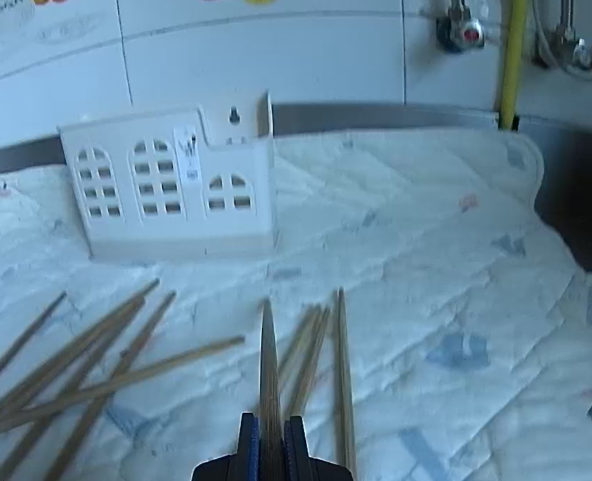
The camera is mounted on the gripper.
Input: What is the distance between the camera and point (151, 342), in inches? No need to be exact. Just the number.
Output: 11
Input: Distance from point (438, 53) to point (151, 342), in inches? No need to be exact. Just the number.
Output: 17
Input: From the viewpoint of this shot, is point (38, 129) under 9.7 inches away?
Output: No.
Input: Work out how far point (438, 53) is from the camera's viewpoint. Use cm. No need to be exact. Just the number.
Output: 45
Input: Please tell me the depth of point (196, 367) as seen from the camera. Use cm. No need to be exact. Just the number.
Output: 26
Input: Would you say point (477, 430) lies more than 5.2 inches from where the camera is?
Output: Yes.
